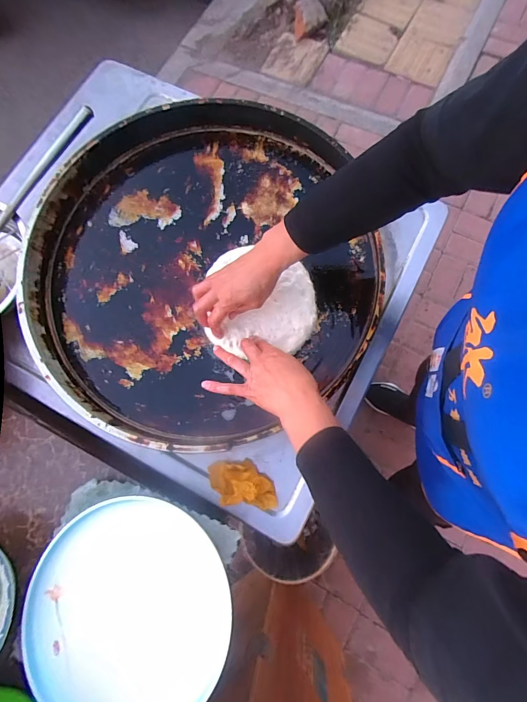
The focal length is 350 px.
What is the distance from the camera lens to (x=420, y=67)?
1576 mm

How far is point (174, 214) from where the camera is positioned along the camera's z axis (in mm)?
587

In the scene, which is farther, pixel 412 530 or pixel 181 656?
pixel 181 656

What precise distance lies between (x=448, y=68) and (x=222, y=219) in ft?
5.82

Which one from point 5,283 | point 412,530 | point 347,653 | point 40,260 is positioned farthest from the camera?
point 347,653

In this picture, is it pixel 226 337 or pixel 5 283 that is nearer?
pixel 226 337

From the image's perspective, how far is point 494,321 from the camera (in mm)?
227

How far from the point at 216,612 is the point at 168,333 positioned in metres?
0.37

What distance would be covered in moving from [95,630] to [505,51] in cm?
258.3

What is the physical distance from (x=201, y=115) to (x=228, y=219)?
186 millimetres

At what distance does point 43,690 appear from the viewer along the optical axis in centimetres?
46.6

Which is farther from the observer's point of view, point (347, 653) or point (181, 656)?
point (347, 653)

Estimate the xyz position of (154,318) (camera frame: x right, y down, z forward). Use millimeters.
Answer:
(-171, -53, 560)

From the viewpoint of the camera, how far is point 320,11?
159.2 centimetres

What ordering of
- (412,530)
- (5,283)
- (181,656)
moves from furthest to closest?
(5,283), (181,656), (412,530)

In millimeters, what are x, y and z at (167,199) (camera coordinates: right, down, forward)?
(-162, -259, 592)

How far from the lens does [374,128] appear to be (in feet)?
4.87

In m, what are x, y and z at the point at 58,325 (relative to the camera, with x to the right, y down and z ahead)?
(-0.320, -0.042, 0.565)

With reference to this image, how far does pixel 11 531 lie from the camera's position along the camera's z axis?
538 mm

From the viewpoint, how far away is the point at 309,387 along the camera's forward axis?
39.5 cm

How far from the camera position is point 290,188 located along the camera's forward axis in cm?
57.7

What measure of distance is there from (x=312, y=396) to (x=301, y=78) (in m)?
1.91

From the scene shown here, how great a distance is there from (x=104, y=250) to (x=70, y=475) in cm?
35.0
